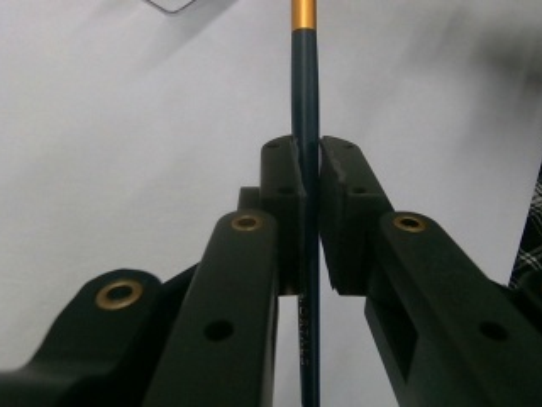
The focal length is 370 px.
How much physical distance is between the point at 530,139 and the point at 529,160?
22 millimetres

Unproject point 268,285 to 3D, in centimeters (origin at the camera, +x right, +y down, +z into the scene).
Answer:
(0.0, 1.4, 6.1)

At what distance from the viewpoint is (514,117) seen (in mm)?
292

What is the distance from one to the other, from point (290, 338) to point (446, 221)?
129 mm

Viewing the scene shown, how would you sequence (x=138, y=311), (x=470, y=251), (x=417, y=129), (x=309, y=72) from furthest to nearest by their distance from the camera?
(x=417, y=129), (x=470, y=251), (x=309, y=72), (x=138, y=311)

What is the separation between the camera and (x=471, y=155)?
0.27m

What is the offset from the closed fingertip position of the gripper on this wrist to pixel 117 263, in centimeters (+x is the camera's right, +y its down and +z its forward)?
(-8.9, 3.6, 8.8)

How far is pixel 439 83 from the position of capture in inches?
11.72

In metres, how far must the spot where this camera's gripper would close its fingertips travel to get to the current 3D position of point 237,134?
0.15

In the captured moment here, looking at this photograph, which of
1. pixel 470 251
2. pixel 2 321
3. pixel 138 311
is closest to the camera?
pixel 138 311

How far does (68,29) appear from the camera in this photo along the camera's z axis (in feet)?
0.88

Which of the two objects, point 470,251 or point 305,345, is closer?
point 305,345

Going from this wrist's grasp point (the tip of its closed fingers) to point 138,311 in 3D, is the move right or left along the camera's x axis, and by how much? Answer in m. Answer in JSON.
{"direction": "left", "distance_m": 0.030}

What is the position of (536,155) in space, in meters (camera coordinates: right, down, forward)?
(0.206, -0.038, 0.276)

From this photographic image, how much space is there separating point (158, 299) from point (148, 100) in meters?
0.21

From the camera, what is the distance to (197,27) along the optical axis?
287 millimetres

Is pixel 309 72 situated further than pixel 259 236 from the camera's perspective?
Yes

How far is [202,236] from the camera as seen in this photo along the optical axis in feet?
0.69

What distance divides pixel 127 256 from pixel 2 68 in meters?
0.16

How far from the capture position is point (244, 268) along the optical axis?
65mm

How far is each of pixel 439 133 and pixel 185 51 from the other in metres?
0.20

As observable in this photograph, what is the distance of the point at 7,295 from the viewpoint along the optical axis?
181 millimetres

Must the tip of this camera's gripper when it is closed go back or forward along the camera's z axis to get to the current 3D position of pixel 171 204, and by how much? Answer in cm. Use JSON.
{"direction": "forward", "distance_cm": 10.8}

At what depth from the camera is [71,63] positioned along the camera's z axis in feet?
0.83

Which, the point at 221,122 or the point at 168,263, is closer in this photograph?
the point at 168,263

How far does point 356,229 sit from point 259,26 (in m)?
0.26

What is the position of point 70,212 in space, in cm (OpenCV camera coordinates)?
(-11.0, 0.5, 20.5)
